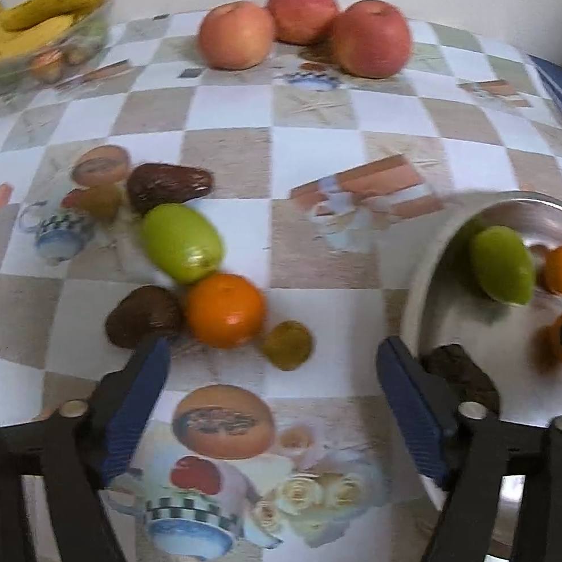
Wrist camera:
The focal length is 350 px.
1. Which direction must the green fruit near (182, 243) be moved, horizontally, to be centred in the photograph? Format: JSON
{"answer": "right"}
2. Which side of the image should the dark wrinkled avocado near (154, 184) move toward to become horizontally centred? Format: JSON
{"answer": "right"}
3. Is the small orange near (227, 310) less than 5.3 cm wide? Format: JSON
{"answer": true}
